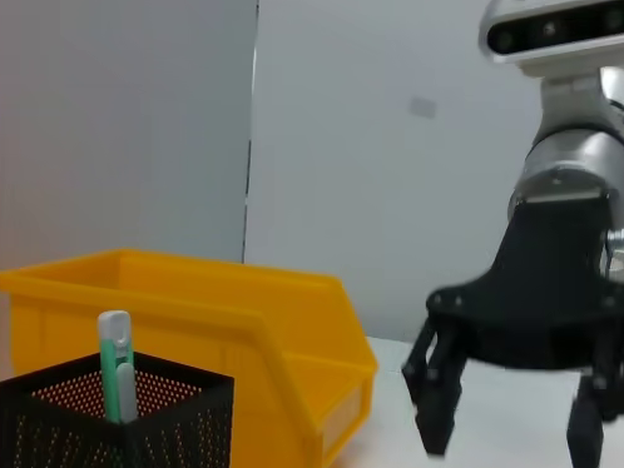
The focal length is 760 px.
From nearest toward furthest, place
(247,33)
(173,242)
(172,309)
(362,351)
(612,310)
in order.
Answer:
(612,310), (172,309), (362,351), (173,242), (247,33)

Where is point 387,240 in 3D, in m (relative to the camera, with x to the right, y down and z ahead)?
(0.090, 0.008, 0.912)

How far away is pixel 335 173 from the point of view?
2.997 feet

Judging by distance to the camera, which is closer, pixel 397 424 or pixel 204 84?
pixel 397 424

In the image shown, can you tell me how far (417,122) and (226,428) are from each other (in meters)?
0.617

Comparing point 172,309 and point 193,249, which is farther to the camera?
point 193,249

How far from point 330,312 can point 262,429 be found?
131mm

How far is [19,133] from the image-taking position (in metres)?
0.563

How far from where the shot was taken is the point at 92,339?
45.9cm

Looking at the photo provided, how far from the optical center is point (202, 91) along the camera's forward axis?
2.637 ft

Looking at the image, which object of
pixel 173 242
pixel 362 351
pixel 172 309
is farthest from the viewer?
pixel 173 242

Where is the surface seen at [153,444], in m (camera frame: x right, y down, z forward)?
(-0.061, 0.082, 0.293)

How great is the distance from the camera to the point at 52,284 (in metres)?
0.459

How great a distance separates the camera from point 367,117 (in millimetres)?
900

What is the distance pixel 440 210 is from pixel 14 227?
1.632 feet

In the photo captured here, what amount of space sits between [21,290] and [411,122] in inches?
21.37

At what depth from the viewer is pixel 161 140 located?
73.8cm

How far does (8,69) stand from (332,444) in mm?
347

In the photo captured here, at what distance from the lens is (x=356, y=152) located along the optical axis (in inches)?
35.71

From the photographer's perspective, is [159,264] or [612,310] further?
[159,264]

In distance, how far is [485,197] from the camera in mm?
887

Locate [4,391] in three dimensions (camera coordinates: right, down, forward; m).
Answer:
(-0.124, 0.063, 0.306)

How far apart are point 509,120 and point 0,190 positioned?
559mm
